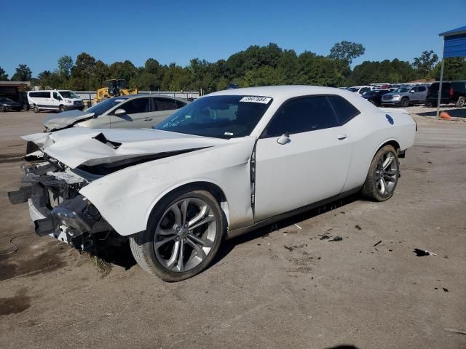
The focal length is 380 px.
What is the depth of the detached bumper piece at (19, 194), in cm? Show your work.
Edge pixels: (8, 197), (32, 192)
Actual size: about 23.3 cm
Size in pixels = sqrt((32 - 8)^2 + (197 - 192)^2) = 25 px
Distance = focal length * actual size / size in pixels = 380 * 23.3 / 25 = 354.2 cm
